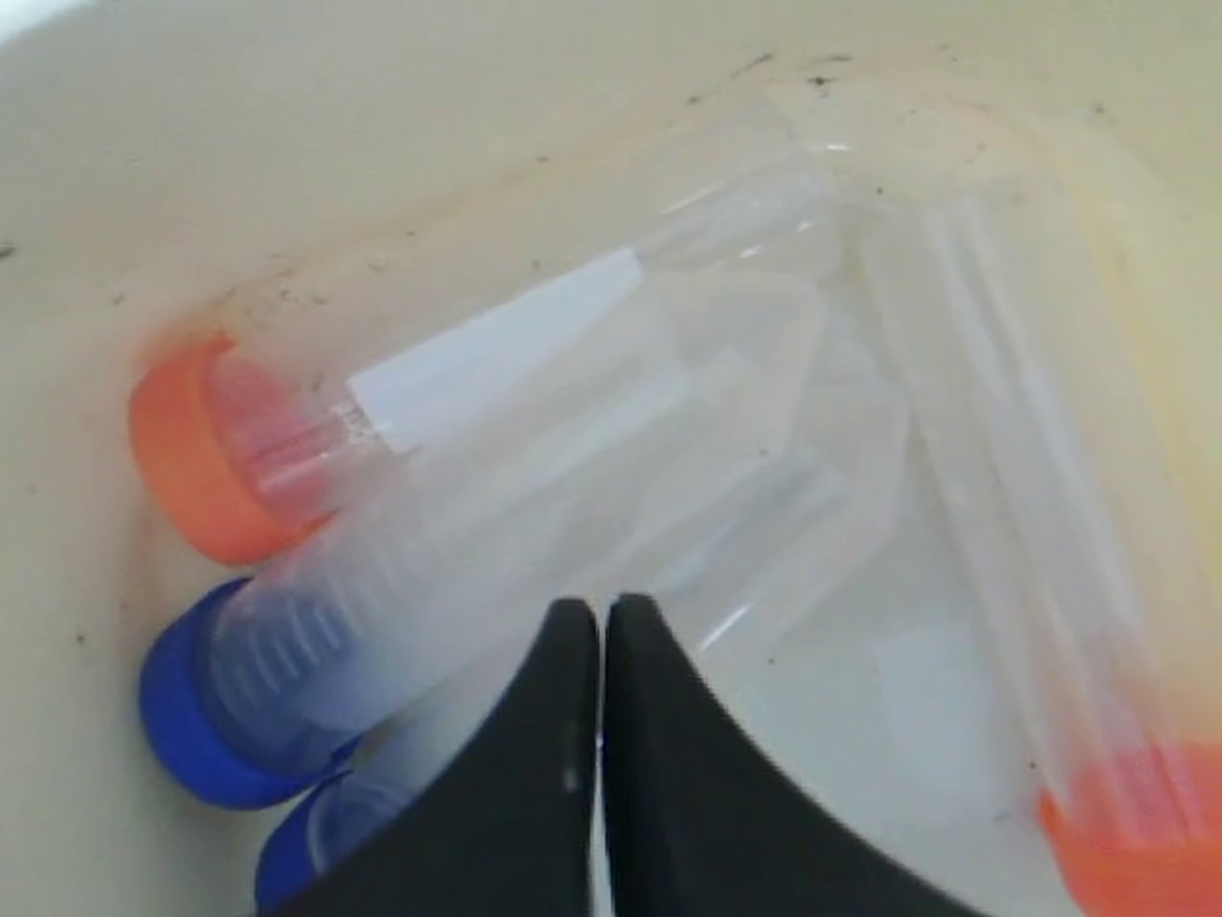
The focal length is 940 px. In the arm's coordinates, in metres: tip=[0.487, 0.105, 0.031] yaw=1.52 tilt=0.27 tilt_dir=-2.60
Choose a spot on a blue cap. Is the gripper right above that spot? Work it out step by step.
Blue cap: pixel (180, 730)
Spot straight below the gripper: (624, 613)
Offset right in the image ≈ -0.061 m
Offset up in the image ≈ -0.016 m
Image right, in the arm's axes = (cos(yaw), sin(yaw)) = (cos(1.52), sin(1.52)) = (0.051, 0.999)
Image up, in the arm's axes = (-sin(yaw), cos(yaw)) = (-0.999, 0.051)
Move = offset right × image right + offset up × image up = -0.061 × (0.051, 0.999) + (-0.016) × (-0.999, 0.051) = (0.013, -0.062) m
Target = tip + move = (0.487, 0.105) + (0.013, -0.062) = (0.500, 0.043) m
Length of the move = √(0.013² + (-0.062)²) = 0.063 m
Lined up (within 0.02 m)? 0.063 ≥ 0.02, so no
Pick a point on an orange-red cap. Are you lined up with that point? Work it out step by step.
Orange-red cap: pixel (205, 495)
Spot straight below the gripper: (624, 613)
Offset right in the image ≈ -0.060 m
Offset up in the image ≈ 0.017 m
Image right, in the arm's axes = (cos(yaw), sin(yaw)) = (cos(1.52), sin(1.52)) = (0.051, 0.999)
Image up, in the arm's axes = (-sin(yaw), cos(yaw)) = (-0.999, 0.051)
Move = offset right × image right + offset up × image up = -0.060 × (0.051, 0.999) + 0.017 × (-0.999, 0.051) = (-0.020, -0.059) m
Target = tip + move = (0.487, 0.105) + (-0.020, -0.059) = (0.467, 0.046) m
Length of the move = √((-0.020)² + (-0.059)²) = 0.062 m
Lined up (within 0.02 m)? 0.062 ≥ 0.02, so no
